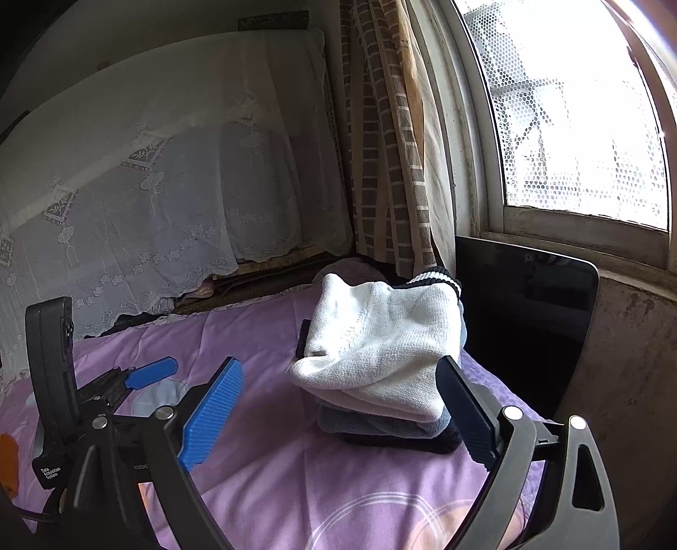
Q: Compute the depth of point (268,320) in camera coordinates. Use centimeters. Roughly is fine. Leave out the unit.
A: 66
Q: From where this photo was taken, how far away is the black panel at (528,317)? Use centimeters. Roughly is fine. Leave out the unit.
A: 50
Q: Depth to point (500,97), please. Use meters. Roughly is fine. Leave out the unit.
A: 0.44
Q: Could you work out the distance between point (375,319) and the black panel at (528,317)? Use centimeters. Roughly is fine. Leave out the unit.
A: 45
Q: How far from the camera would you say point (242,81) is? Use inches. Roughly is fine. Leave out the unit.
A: 26
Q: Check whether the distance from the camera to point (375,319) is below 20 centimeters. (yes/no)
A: No.
